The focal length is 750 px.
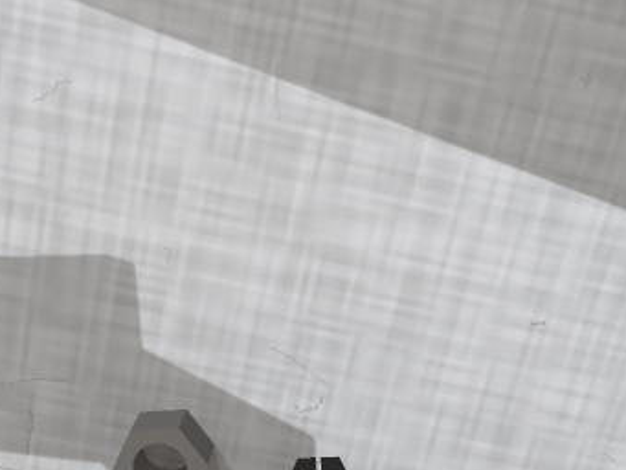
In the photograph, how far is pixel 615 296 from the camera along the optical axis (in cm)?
14.0

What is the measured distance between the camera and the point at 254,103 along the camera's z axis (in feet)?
0.438

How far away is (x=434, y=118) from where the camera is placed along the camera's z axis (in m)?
0.134

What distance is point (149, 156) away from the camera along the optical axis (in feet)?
0.445

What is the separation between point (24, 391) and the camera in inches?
5.74

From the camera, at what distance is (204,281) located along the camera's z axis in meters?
0.140
